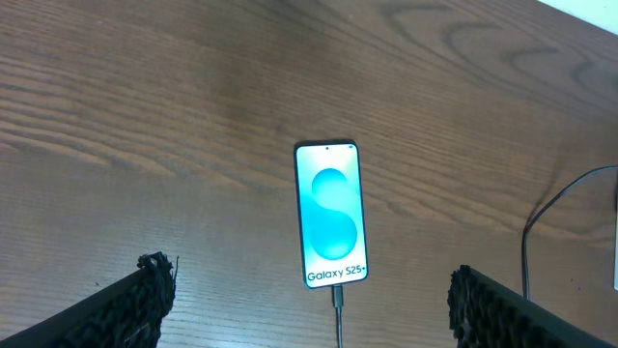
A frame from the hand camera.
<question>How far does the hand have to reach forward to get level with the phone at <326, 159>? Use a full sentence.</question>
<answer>Ignoring sideways offset, the phone at <326, 159> is ahead of the fingertips along the gripper's axis by 25.6 centimeters.</answer>
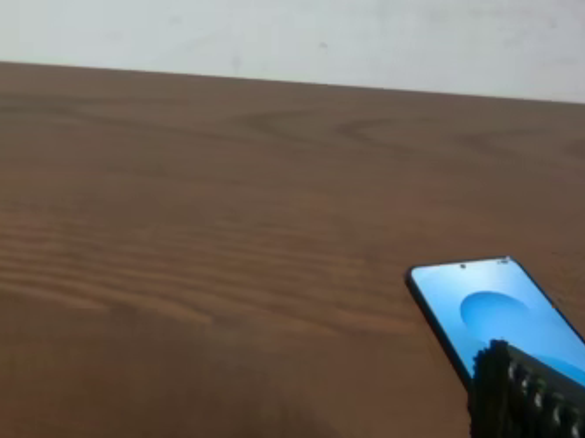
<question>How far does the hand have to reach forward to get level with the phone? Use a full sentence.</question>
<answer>Ignoring sideways offset, the phone is ahead of the fingertips along the gripper's axis by 19.7 centimeters.</answer>
